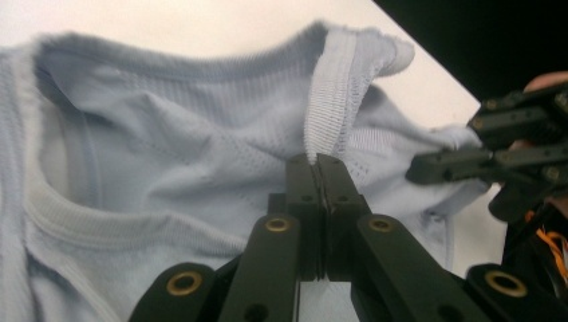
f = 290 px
Could you work out the distance between the surface at (107, 277) and the surface at (438, 160)? Tell me briefly.
=> Best guess: 0.173 m.
What's the depth of the surface at (308, 195) in this frame? Answer in a sentence.
=> It's 0.084 m away.
Estimate the camera's range to the surface at (308, 187). Tell me briefly.
=> Roughly 0.089 m.
As seen in the photo, which lies farther from the camera: the surface at (389, 78) or the surface at (438, 160)? Tell me briefly.
=> Probably the surface at (389, 78).
depth of the surface at (283, 238)
Tell me briefly.
=> Roughly 0.067 m.
Tell me the distance between the camera and the surface at (107, 277). Tell me briefly.
=> Around 0.114 m.
